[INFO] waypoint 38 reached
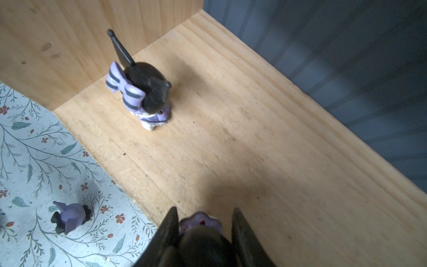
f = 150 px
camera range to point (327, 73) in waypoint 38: 12.5 inches.
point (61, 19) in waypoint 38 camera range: 3.7 inches.
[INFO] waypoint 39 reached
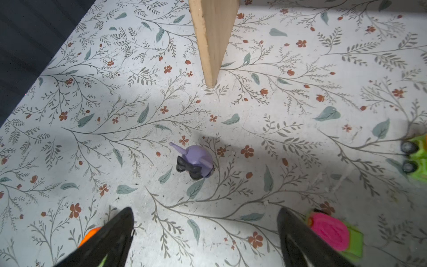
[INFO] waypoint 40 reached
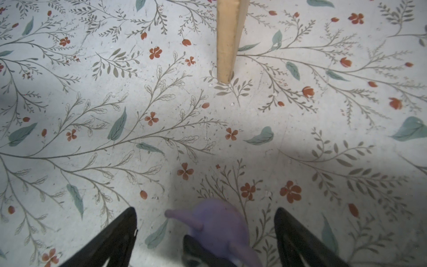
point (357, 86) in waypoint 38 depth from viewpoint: 11.7 inches.
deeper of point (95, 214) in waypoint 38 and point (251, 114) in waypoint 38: Point (95, 214) in waypoint 38.
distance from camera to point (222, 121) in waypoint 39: 8.9 inches.
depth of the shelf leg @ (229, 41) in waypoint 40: 4.3 inches.
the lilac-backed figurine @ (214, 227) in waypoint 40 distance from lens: 3.1 inches.
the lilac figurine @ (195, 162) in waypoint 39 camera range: 6.2 inches.
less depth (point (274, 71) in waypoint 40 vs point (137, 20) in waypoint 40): Point (274, 71) in waypoint 40.
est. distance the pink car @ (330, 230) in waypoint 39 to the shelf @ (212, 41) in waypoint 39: 8.9 inches.
